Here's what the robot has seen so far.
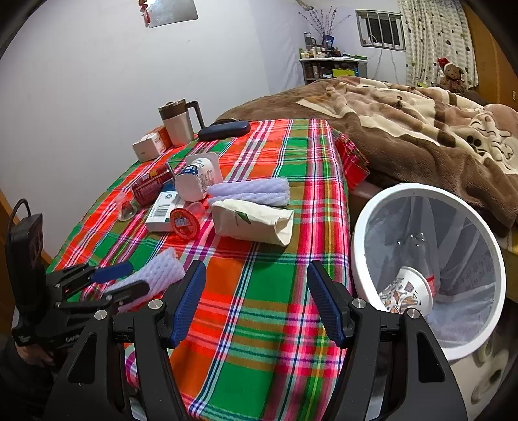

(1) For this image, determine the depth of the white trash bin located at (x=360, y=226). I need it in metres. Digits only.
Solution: 0.20
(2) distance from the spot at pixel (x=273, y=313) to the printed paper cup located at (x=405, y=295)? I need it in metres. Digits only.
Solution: 0.15
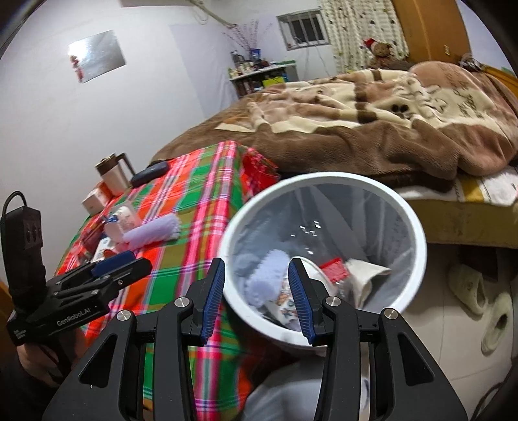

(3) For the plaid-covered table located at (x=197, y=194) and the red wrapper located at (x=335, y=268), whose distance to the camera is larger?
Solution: plaid-covered table
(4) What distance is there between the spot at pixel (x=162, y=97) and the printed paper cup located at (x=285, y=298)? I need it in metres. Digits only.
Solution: 1.72
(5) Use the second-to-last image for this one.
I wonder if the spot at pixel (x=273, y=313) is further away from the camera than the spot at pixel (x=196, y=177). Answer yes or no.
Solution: no
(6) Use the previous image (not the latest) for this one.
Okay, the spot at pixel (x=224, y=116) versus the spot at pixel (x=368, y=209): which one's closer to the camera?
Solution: spot at pixel (x=368, y=209)
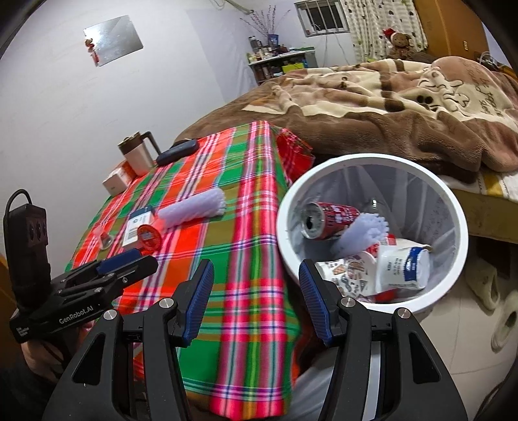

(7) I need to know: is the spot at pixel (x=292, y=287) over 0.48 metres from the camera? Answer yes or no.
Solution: no
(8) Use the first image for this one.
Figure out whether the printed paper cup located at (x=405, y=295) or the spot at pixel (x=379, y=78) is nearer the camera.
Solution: printed paper cup located at (x=405, y=295)
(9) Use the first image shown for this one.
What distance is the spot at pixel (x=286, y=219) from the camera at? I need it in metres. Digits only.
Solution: 0.23
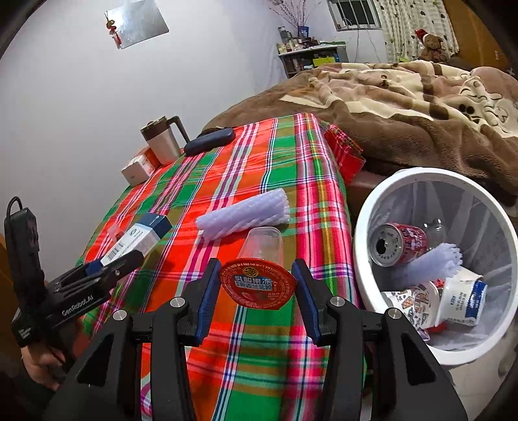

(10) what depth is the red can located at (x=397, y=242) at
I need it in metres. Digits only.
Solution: 0.17
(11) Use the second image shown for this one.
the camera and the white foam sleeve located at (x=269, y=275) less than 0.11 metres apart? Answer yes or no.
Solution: no
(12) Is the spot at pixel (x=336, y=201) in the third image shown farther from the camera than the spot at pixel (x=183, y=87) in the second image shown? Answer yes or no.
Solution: no
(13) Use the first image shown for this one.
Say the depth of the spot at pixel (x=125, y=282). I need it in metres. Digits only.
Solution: 0.18
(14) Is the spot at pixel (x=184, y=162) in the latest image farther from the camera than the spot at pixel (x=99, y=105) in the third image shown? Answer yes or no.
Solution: no
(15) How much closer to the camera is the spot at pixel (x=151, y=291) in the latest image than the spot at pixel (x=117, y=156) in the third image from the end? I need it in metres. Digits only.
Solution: 0.31
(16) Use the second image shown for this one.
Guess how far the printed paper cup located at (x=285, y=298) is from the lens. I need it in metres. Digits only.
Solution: 0.22
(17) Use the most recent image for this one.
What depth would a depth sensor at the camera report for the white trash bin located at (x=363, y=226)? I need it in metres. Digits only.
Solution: 0.18
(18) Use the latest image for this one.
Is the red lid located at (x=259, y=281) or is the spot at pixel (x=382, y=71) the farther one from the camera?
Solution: spot at pixel (x=382, y=71)
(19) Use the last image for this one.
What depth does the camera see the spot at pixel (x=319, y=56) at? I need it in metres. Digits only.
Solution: 1.68
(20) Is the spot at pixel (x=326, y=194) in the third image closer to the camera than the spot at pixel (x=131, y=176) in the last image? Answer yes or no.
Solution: yes
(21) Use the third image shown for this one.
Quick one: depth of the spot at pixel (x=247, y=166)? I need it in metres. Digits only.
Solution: 0.36
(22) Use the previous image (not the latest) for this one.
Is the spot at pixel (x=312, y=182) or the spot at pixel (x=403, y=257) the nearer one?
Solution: spot at pixel (x=403, y=257)
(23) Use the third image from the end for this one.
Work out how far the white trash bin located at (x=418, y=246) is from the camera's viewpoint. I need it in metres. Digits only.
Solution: 0.15
